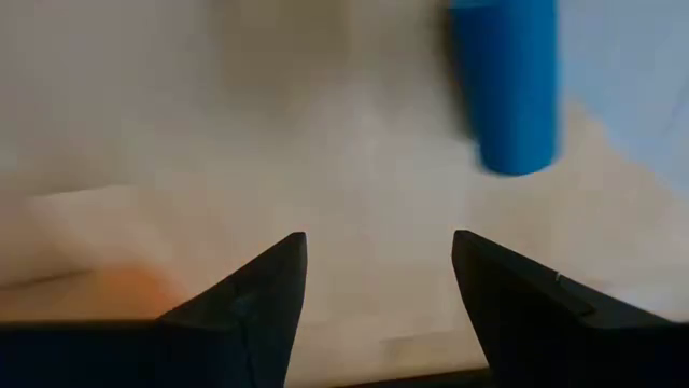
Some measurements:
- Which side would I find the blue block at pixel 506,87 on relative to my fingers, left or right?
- Right.
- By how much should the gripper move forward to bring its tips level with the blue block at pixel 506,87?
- 1.7 cm.
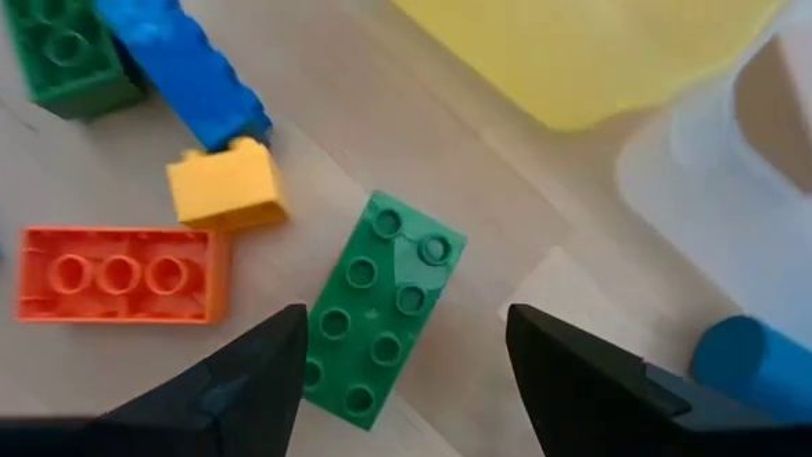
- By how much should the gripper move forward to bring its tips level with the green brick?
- 2.2 cm.
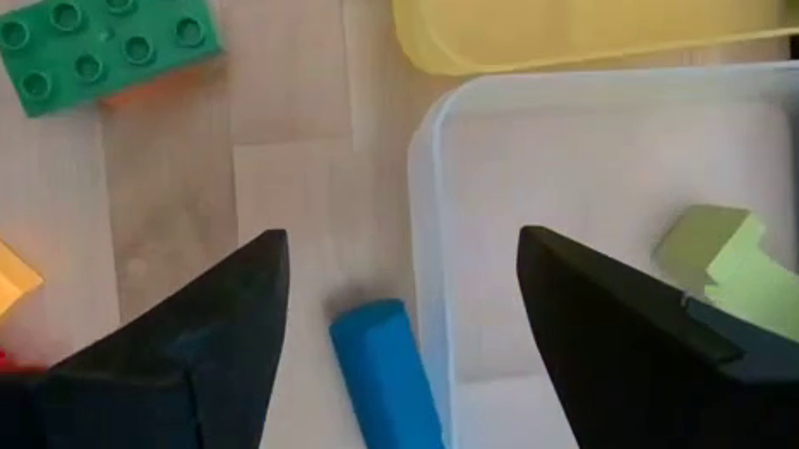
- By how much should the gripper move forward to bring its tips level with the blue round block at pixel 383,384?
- 6.2 cm.
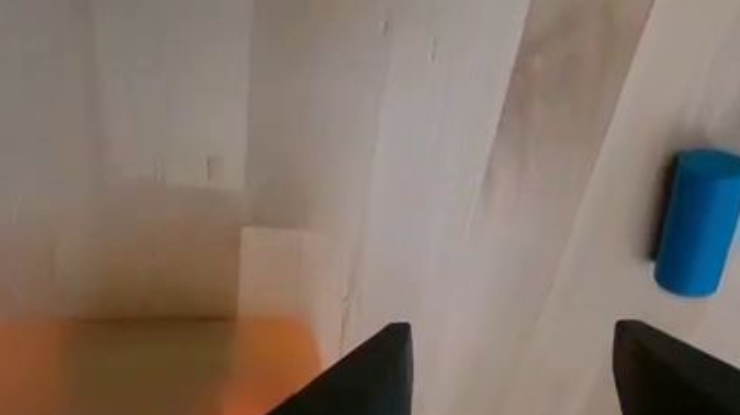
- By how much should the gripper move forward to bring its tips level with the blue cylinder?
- 14.0 cm.
